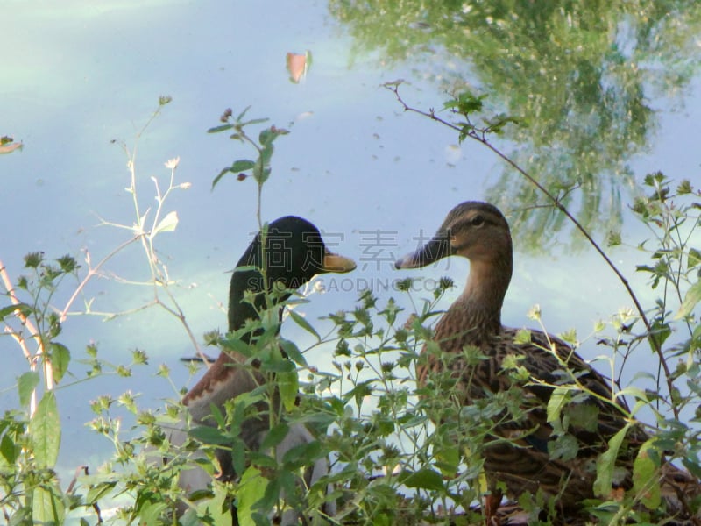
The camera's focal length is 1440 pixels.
The maximum extent of the green leaf located at <46, 431> is roughly 6.0 centimeters.
The span of the green leaf located at <46, 431> from edge to edge is 2.4 centimeters.
In this image, the depth of the green leaf located at <46, 431> is roughly 114.8 centimeters.
